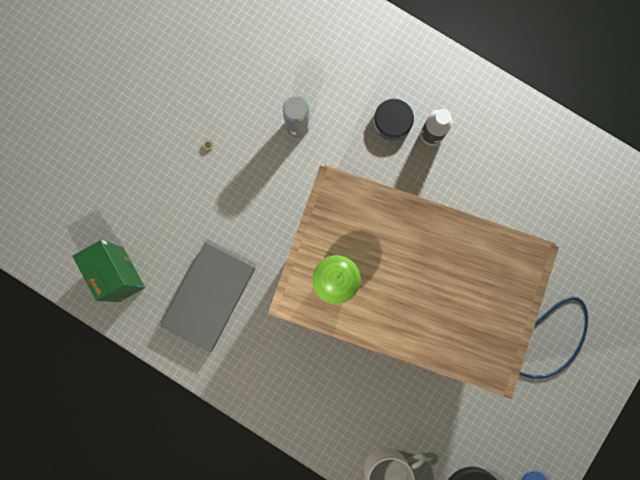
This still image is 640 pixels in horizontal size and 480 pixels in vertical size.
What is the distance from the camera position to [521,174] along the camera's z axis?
1487 mm

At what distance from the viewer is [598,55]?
2457 mm

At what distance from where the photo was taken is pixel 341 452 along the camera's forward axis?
1.43m

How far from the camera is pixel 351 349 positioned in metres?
1.45

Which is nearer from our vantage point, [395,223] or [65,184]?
[395,223]

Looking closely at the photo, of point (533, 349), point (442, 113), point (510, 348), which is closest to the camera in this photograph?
point (510, 348)

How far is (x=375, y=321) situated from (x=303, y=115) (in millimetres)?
512

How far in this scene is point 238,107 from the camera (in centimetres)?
150.2

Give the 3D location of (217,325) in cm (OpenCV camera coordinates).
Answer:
(-21.2, 17.7, 142.6)

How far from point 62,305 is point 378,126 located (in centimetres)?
76.9

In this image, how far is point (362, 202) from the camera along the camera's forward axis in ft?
3.43

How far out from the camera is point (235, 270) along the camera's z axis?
4.717 ft

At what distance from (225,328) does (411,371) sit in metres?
0.40

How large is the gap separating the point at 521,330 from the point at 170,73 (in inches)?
36.89

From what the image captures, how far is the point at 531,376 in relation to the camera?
143.6 cm

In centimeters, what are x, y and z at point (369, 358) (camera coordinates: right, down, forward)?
(10.4, 24.9, 144.6)

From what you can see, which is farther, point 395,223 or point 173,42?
point 173,42
